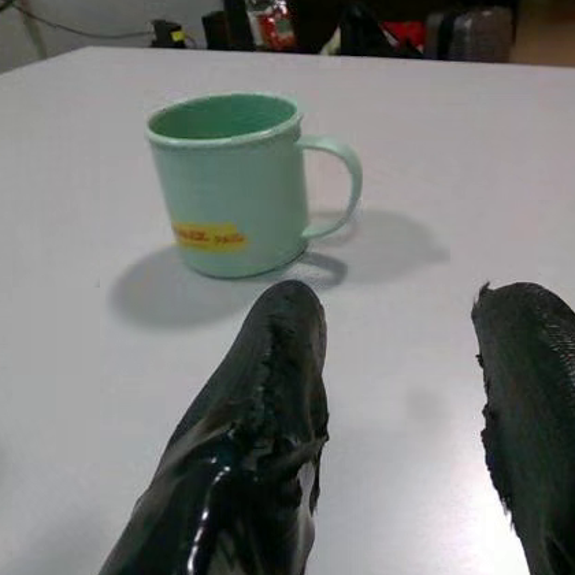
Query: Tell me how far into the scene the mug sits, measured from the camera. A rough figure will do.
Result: The camera is separated from the mug by 259 mm.
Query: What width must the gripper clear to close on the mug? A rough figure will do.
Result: The span of the mug from edge to edge is 94 mm.
